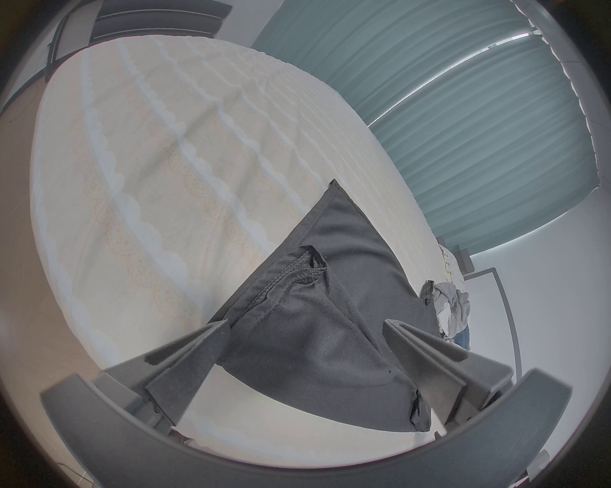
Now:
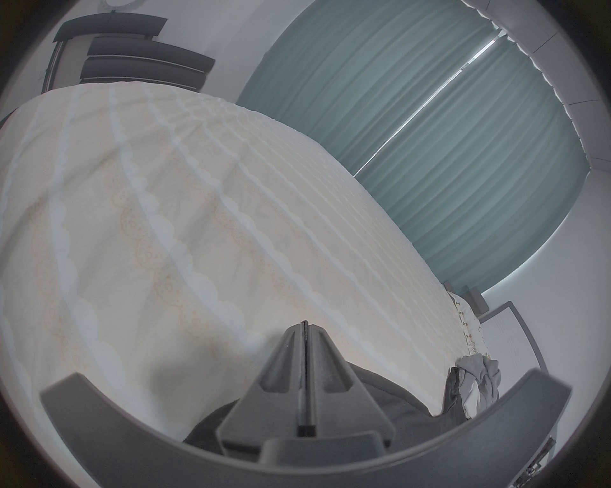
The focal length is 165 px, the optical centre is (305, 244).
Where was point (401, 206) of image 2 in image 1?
[409, 161]
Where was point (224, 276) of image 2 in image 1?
[312, 163]
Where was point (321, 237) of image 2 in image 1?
[347, 161]
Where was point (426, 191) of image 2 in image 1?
[434, 151]
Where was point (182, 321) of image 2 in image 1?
[302, 173]
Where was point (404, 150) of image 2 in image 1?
[419, 109]
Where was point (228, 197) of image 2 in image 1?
[302, 129]
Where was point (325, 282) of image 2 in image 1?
[351, 182]
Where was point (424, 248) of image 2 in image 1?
[424, 203]
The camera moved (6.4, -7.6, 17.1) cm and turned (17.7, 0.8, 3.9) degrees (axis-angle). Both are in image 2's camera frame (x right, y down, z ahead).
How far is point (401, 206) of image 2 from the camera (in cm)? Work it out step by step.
Same point in image 1: (409, 161)
Lens distortion: too large to triangulate
Estimated depth ≈ 120.9 cm
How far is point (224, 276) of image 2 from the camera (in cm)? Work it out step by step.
Same point in image 1: (312, 163)
Lens distortion: small
With the camera's turn undone = (312, 163) rotated by (-17.7, -0.8, -3.9) degrees = (306, 219)
Shift in x = 306 − 224 = 82 px
Pixels from centre = 306 − 305 = 1 px
Depth = (focal length × move right − pixels from centre × move ahead) ÷ shift = (165 × 6.4 − 1 × 17.1) ÷ 82 = (1056 − 17.1) ÷ 82 = 1038.9 ÷ 82 = 12.7 cm
